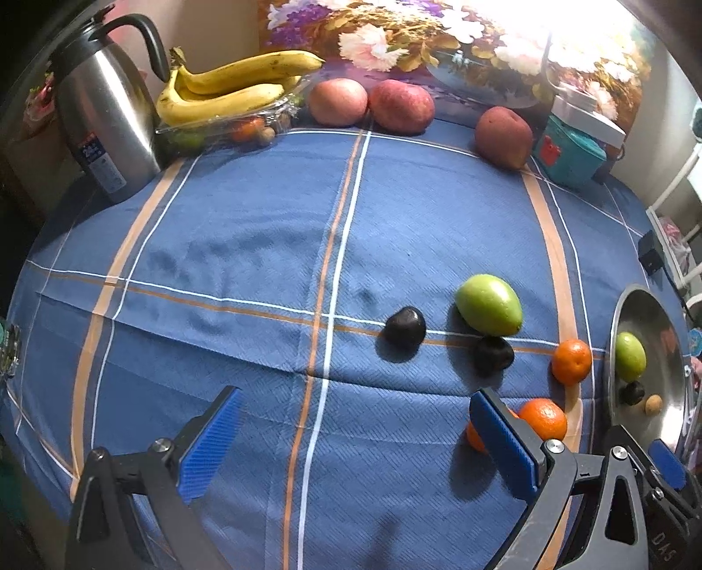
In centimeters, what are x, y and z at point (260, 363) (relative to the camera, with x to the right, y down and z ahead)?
(-6.2, 3.6, 16.6)

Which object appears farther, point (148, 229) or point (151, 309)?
point (148, 229)

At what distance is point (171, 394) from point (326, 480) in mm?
123

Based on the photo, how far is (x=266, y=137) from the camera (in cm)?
24.4

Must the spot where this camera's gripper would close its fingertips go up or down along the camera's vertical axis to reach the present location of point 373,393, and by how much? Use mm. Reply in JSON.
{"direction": "down", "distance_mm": 19}

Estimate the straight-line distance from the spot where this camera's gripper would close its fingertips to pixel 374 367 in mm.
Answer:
41

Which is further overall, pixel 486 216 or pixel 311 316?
pixel 486 216

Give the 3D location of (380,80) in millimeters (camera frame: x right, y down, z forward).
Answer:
(33, -303, 260)

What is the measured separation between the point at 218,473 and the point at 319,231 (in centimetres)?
19.6

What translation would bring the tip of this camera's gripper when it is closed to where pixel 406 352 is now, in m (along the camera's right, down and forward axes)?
(0.034, -0.006, 0.044)

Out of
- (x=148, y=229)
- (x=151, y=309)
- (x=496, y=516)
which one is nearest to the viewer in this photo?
(x=496, y=516)

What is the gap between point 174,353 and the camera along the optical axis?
166 millimetres

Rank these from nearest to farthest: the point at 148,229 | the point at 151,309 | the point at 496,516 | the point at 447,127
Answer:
the point at 496,516
the point at 151,309
the point at 148,229
the point at 447,127

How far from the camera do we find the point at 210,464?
70 mm

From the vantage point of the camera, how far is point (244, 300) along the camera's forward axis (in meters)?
0.185

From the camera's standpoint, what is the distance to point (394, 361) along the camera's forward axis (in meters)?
0.172

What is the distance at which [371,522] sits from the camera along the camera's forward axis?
0.428 feet

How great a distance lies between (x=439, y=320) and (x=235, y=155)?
27.6cm

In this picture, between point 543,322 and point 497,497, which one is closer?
point 497,497

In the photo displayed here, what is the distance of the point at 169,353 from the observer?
16.5 cm

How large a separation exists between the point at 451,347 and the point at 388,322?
5.0 cm

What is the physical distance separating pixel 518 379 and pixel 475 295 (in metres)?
0.075

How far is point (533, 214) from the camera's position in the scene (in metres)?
0.228

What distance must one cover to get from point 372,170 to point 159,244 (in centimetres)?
22.0

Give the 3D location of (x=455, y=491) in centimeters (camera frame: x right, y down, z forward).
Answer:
(6.6, 12.1, 13.9)

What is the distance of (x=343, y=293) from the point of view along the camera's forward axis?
0.621 ft

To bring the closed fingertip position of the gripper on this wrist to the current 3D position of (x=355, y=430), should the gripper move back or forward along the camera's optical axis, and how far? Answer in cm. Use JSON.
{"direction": "forward", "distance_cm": 2.5}
